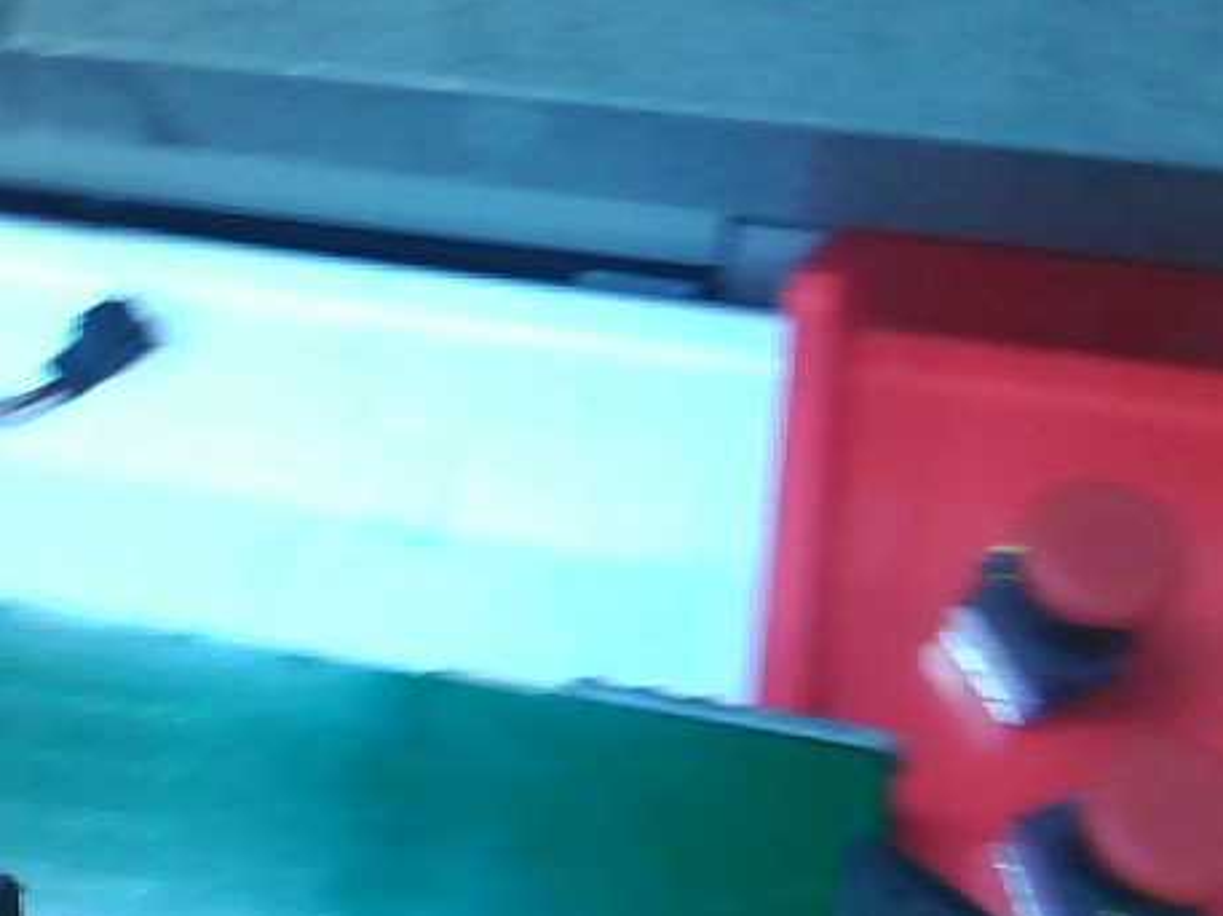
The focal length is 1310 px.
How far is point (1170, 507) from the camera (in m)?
0.40
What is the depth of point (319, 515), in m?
0.43
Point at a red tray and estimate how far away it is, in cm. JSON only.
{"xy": [970, 376], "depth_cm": 42.6}
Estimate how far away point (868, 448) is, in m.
0.42
